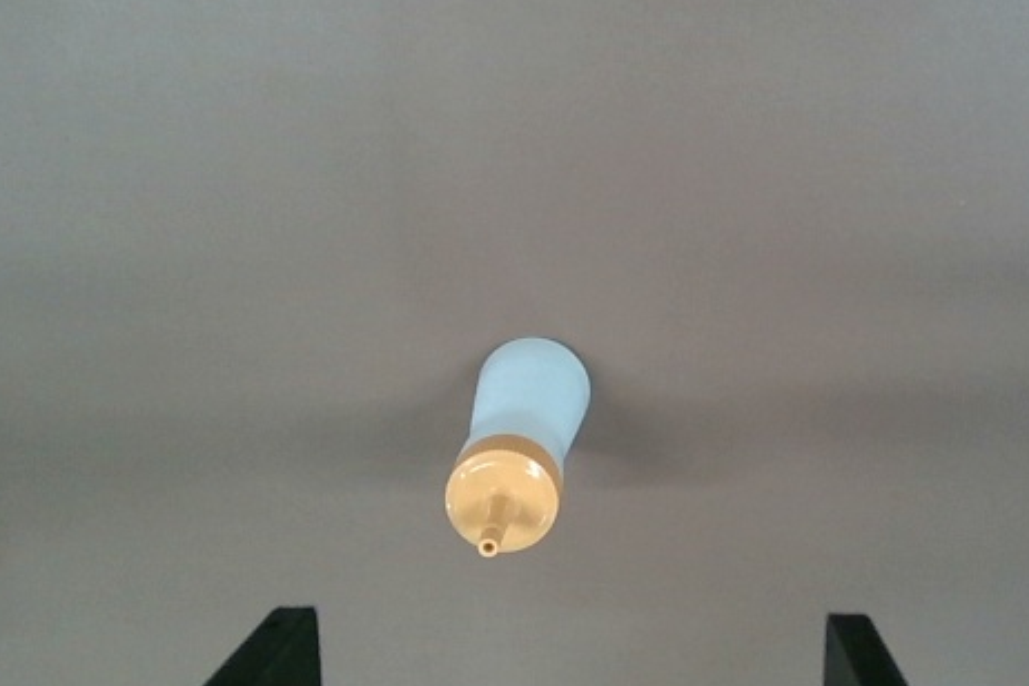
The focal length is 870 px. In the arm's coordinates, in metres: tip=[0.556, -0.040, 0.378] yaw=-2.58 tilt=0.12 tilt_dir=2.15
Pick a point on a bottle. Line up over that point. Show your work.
Bottle: pixel (517, 448)
Spot straight below the gripper: (609, 270)
Error right in the picture ≈ -0.042 m
Error up in the picture ≈ -0.057 m
Picture right, in the arm's axes = (cos(yaw), sin(yaw)) = (cos(-2.58), sin(-2.58)) = (-0.846, -0.533)
Picture up, in the arm's axes = (-sin(yaw), cos(yaw)) = (0.533, -0.846)
Move = error right · picture right + error up · picture up = -0.042 · (-0.846, -0.533) + (-0.057) · (0.533, -0.846) = (0.005, 0.071) m
Target = tip + move = (0.556, -0.040) + (0.005, 0.071) = (0.561, 0.031) m
Distance to move = √(0.005² + 0.071²) = 0.071 m
Lined up already (within 0.02 m)? 0.071 ≥ 0.02, so no
